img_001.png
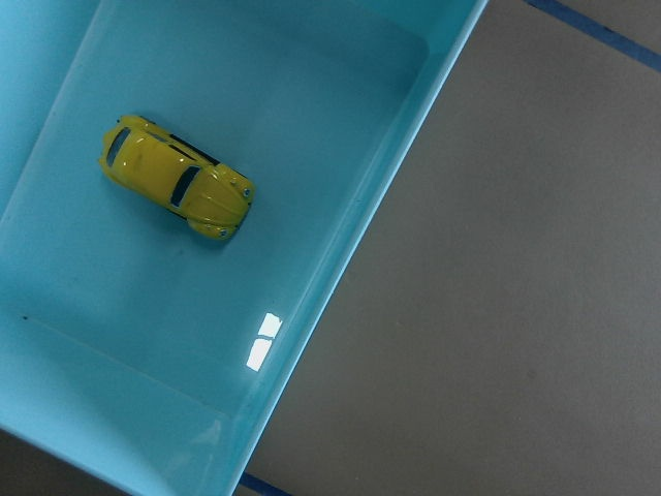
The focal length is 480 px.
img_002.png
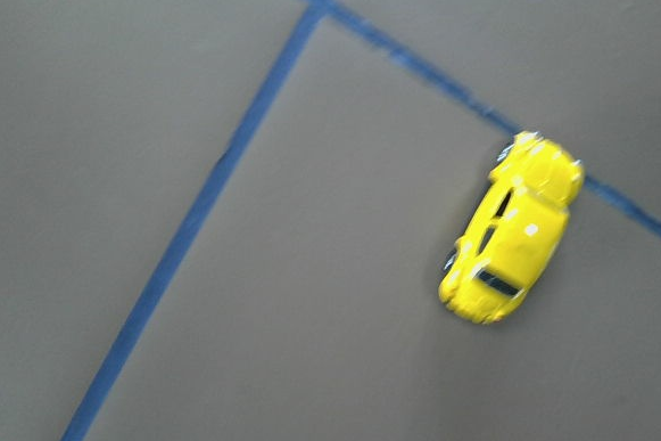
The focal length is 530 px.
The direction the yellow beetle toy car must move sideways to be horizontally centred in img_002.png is left.
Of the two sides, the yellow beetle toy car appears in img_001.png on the left.
